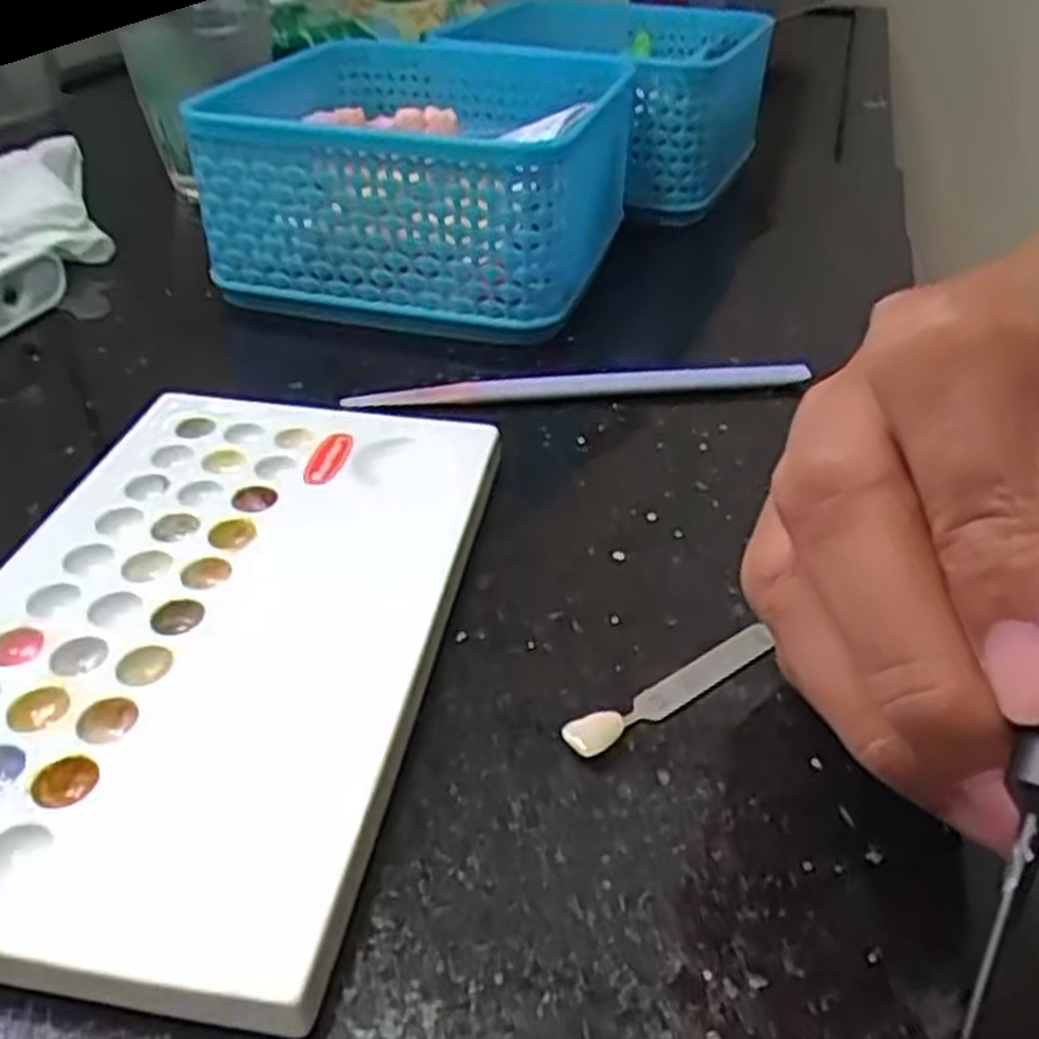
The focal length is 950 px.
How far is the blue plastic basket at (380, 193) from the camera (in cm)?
35.6
